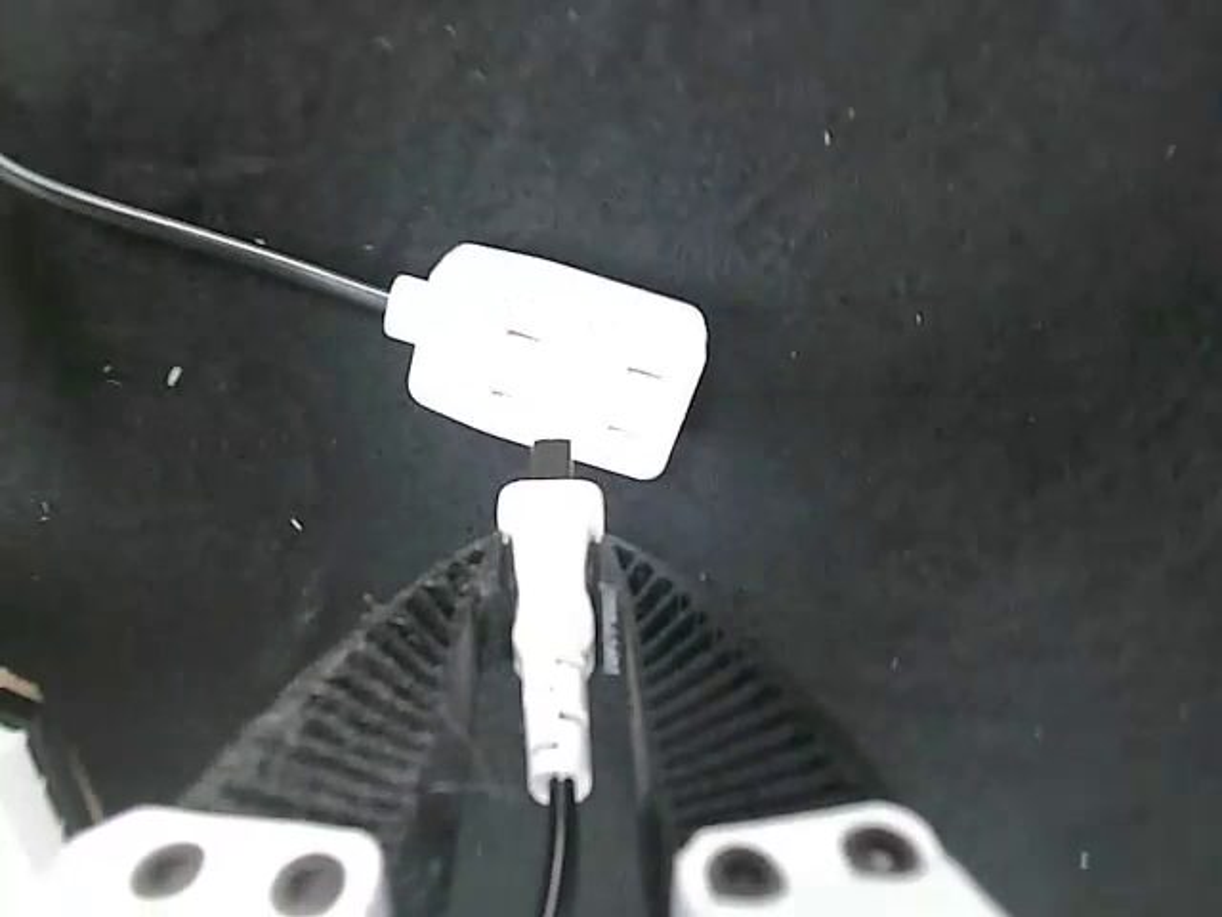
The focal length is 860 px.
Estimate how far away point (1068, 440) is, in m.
0.171
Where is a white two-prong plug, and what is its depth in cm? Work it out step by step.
Location: (550, 522)
Endpoints: (550, 480), (550, 782)
Size in the image = 782 - 480 = 302 px
Real size: about 4.4 cm
Distance from the camera = focal length * real size / size in the image = 860 * 4.4 / 302 = 12.5 cm
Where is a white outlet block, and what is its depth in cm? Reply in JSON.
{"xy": [556, 373], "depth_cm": 15.1}
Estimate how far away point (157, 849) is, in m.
0.075
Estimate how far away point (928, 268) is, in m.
0.159
